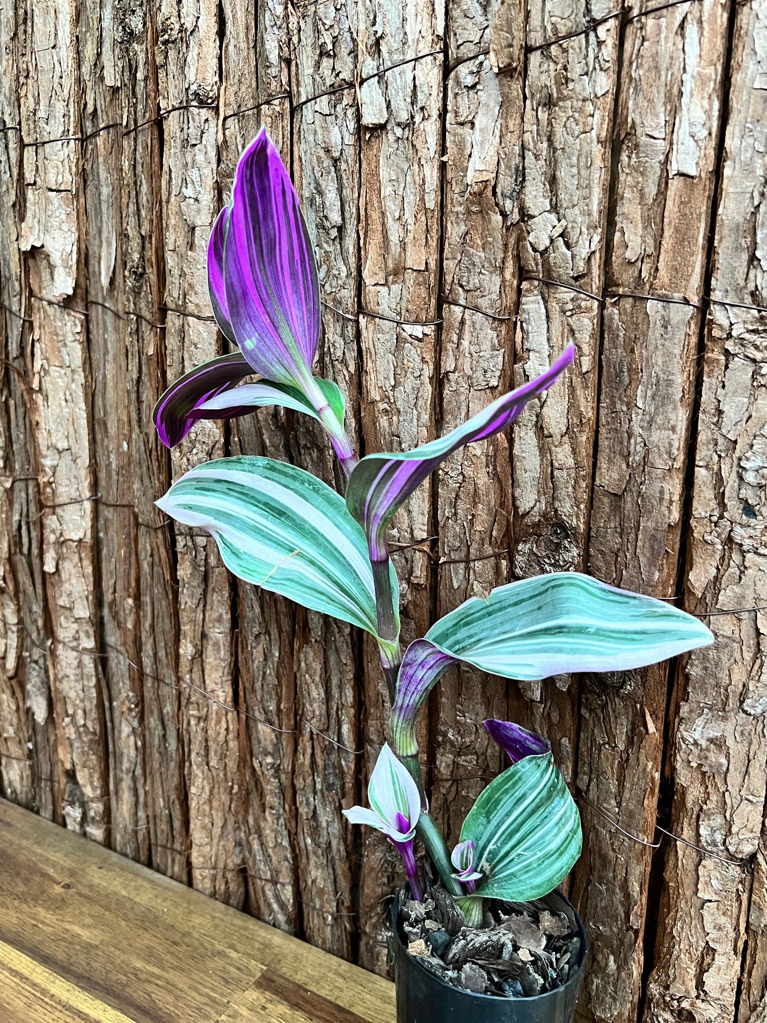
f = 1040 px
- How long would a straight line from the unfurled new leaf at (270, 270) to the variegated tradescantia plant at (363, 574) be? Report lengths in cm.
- Roughly 11.1 cm.
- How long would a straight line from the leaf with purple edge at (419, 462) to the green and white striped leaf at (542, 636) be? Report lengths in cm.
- Roughly 7.6 cm.
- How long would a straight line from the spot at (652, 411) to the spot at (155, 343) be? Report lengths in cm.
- Roughly 21.4 cm.
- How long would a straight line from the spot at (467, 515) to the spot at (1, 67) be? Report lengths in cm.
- Roughly 29.7 cm.
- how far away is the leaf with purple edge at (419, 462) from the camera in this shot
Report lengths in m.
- Roughly 0.314 m.
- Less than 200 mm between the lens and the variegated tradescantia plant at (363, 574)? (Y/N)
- N
